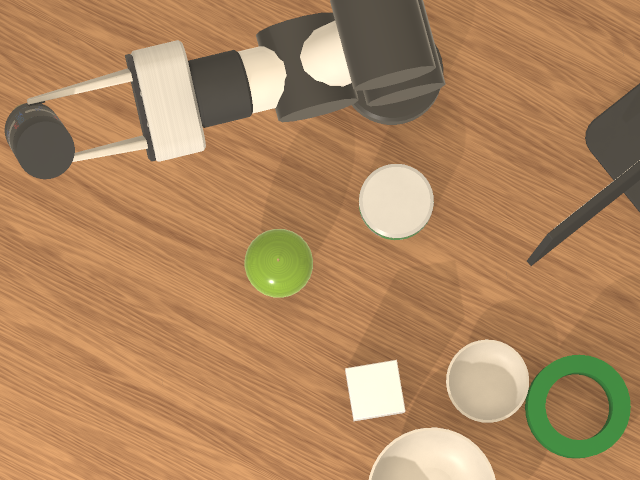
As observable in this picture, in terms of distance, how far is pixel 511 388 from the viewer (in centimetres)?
337.8

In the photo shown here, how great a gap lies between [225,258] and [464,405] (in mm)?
321

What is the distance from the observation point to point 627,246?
339.9 cm

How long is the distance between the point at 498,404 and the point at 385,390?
5.54 inches

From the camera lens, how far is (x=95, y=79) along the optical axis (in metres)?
3.155

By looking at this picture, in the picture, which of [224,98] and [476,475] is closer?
[224,98]

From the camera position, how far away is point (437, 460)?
3.372 meters

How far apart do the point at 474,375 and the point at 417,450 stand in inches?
4.25

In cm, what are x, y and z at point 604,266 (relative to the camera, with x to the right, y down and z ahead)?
(32.6, 3.0, 339.7)

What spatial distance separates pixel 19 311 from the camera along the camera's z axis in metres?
3.393

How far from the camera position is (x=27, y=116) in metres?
3.088

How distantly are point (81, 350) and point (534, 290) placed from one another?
0.522m

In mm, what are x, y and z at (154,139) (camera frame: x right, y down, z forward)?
(-176, -107, 3157)

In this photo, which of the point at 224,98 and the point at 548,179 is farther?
the point at 548,179

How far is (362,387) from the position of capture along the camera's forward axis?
332.6 centimetres

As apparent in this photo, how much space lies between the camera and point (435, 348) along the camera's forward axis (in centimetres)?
338.9

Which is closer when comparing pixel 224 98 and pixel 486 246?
pixel 224 98

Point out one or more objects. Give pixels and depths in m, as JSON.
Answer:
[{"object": "block", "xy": [375, 390], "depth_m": 3.326}, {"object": "bottle", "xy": [39, 141], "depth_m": 3.038}]
